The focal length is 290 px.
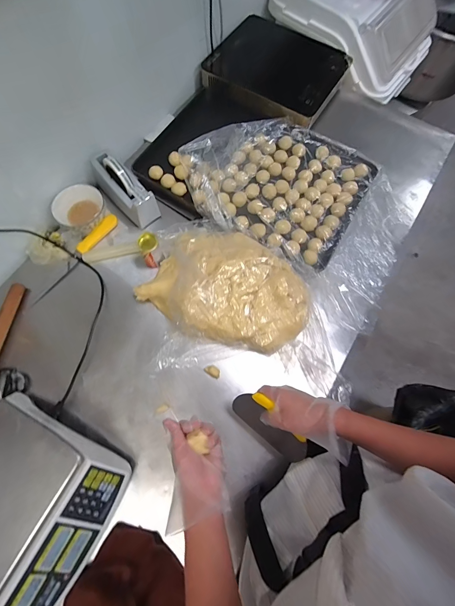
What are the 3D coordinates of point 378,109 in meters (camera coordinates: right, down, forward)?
(0.560, -0.718, 1.057)

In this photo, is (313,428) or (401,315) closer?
(313,428)

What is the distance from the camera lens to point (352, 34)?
1008 millimetres

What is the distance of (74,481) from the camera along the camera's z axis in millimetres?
541

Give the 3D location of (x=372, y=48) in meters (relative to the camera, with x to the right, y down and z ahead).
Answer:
(0.531, -0.934, 1.034)

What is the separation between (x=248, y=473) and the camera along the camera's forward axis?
24.95 inches

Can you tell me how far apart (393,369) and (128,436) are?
139.6 centimetres

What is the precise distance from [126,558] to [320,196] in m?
0.94

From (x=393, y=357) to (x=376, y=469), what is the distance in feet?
4.18

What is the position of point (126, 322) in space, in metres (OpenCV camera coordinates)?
(-0.248, 0.048, 0.722)

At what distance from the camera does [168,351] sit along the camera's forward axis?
685 mm

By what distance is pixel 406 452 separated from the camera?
415 millimetres

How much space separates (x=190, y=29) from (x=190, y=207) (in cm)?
54.8

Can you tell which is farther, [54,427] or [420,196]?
[420,196]

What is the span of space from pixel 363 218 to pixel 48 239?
0.84 metres

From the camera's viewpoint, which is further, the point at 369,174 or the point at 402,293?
the point at 402,293

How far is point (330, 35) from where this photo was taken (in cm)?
104.5

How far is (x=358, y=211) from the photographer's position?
2.682 feet

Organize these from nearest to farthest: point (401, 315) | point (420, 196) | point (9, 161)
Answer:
point (9, 161) < point (420, 196) < point (401, 315)

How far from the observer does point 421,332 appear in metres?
1.57

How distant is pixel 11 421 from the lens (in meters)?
0.55

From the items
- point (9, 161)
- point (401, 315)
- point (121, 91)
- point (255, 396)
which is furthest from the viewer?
point (401, 315)

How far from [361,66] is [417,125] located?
31.4 centimetres
